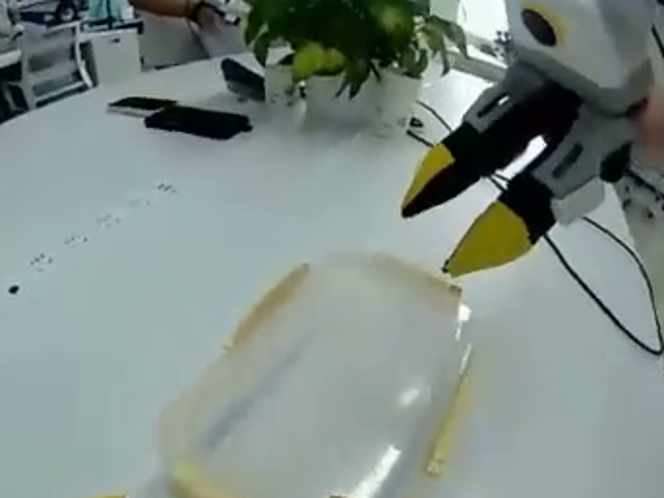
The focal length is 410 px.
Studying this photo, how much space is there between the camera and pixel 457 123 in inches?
33.84

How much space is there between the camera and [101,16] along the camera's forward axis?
3.429m

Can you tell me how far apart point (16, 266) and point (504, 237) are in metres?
0.390

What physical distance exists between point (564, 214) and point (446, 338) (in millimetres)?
162

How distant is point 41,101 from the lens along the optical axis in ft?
7.419

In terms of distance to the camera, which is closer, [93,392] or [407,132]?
[93,392]

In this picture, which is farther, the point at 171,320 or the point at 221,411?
the point at 171,320

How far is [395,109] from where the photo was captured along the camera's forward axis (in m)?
0.642

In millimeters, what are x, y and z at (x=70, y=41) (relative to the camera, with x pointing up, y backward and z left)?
(1653, -2313, 1775)

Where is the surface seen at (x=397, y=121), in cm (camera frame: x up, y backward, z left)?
(21.1, -65.3, -11.6)

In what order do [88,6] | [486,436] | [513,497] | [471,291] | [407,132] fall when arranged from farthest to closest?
1. [88,6]
2. [407,132]
3. [471,291]
4. [486,436]
5. [513,497]

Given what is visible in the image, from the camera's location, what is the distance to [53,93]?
2323 millimetres

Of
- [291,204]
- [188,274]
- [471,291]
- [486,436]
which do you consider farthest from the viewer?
[291,204]

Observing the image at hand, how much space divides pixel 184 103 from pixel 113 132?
0.181 metres

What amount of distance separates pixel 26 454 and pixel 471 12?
19.385ft

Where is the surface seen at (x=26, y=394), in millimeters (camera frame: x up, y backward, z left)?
(-92, -201, 198)

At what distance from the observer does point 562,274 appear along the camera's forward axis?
436 mm

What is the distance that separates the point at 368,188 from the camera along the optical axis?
0.500 m

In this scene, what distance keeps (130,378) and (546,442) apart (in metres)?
0.301

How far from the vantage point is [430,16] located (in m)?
0.559

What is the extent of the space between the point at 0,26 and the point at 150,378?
4.523 m

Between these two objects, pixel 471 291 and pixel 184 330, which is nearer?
pixel 184 330

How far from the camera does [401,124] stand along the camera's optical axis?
66.0 cm
